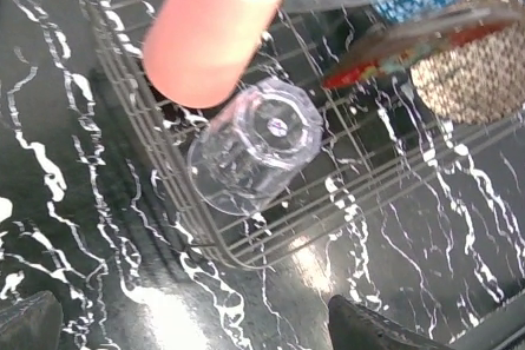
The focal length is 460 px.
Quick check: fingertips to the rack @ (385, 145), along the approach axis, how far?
31.1 cm
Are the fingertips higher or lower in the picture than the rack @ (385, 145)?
Lower
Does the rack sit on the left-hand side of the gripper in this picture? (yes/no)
No
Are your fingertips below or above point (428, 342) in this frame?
Above
